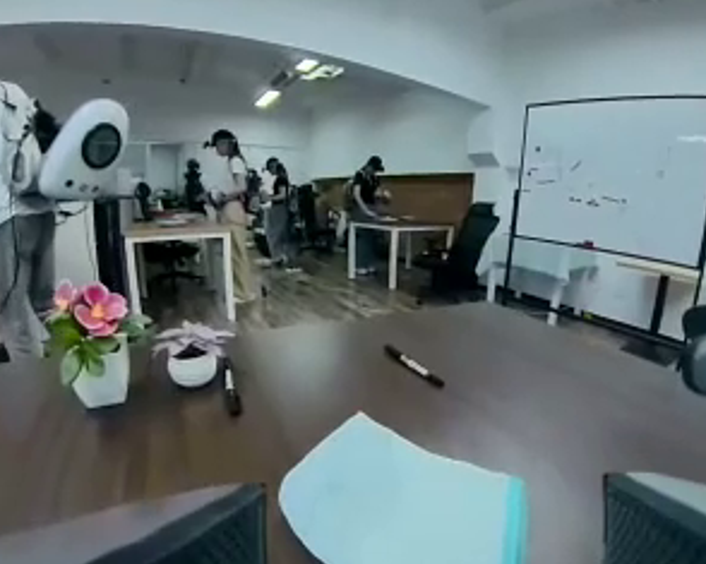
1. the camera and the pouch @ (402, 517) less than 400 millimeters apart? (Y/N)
Y
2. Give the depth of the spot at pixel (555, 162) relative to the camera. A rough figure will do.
Depth: 73 inches.
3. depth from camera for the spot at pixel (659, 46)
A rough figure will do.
Somewhere near 74 inches.
